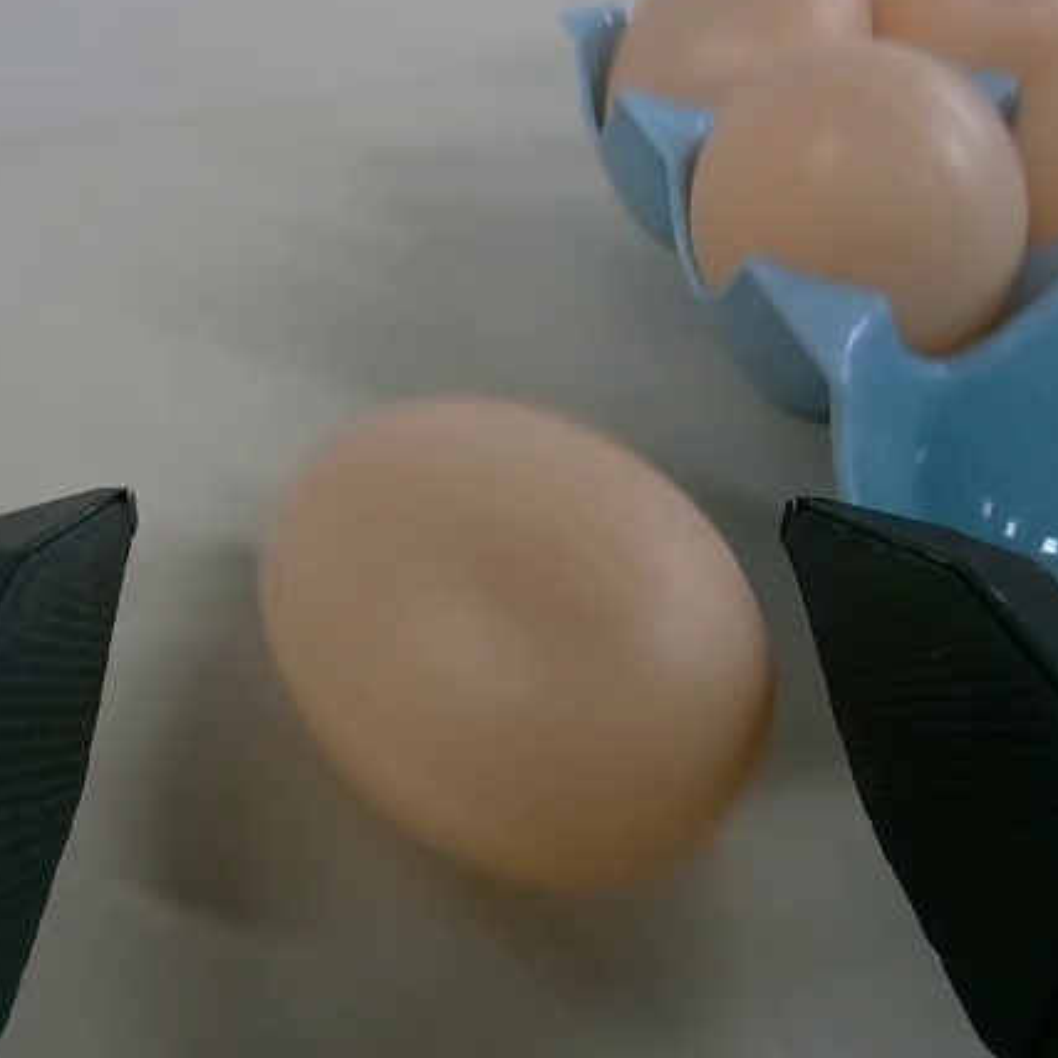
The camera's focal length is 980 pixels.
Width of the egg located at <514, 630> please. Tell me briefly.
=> Width-wise, the egg located at <514, 630> comes in at 0.051 metres.
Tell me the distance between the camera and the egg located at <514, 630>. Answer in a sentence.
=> The egg located at <514, 630> has a depth from the camera of 0.082 metres.
